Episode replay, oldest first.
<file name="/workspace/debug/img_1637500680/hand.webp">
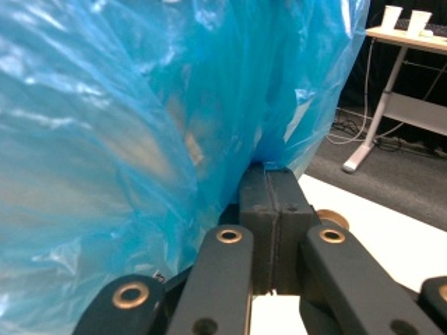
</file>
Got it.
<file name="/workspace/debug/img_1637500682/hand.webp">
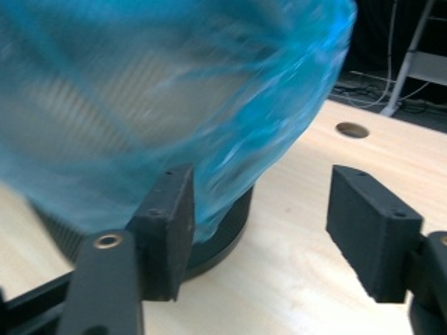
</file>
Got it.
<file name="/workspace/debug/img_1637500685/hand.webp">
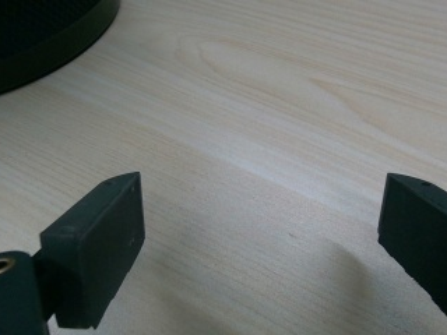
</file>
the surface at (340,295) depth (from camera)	10.2 centimeters
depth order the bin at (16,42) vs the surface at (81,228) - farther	the bin at (16,42)
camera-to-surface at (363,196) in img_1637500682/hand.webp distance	7.9 centimeters
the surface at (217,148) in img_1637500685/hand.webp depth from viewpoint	13.8 centimeters
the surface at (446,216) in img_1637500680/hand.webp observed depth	145.2 centimeters
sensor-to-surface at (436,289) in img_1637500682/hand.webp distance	5.7 centimeters
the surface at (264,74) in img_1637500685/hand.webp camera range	16.6 centimeters
